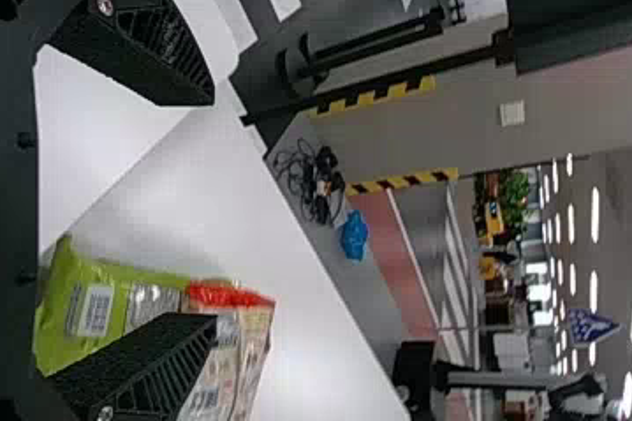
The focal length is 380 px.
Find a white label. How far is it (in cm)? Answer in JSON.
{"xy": [99, 293], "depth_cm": 30.8}
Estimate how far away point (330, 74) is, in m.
2.701
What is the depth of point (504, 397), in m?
9.692
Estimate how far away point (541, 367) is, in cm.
1044.7
